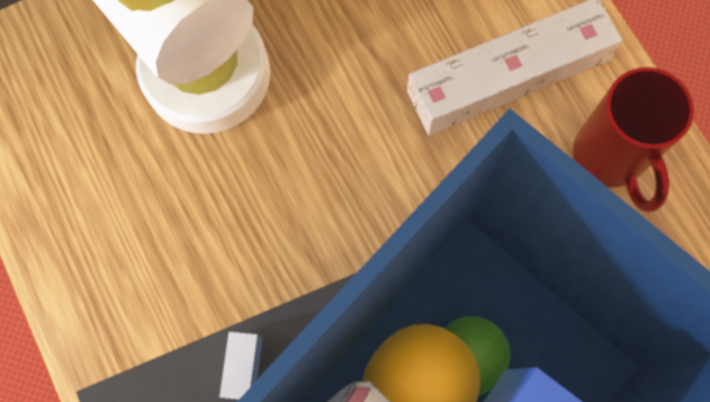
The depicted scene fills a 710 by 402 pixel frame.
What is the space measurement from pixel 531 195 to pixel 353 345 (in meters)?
0.202

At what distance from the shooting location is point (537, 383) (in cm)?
43.6

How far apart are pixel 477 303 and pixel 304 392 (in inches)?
6.54

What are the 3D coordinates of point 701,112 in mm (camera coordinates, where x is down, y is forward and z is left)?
(-193, 1633, -754)

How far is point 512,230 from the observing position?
1.889 feet

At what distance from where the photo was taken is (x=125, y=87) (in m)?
0.690

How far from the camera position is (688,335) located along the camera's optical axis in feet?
1.562

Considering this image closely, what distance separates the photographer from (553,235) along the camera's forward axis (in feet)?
1.704

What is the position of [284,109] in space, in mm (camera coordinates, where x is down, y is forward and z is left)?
(-81, 680, 63)

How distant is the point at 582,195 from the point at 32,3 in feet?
1.797

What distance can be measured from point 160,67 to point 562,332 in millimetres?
376

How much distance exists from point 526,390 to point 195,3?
0.327m

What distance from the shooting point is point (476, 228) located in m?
0.642

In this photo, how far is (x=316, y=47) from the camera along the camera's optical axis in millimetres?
695

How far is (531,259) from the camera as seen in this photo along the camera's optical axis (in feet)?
1.959

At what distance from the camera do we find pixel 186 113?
64.4cm

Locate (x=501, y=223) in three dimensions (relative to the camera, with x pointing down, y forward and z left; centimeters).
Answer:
(1.8, 58.4, -11.4)
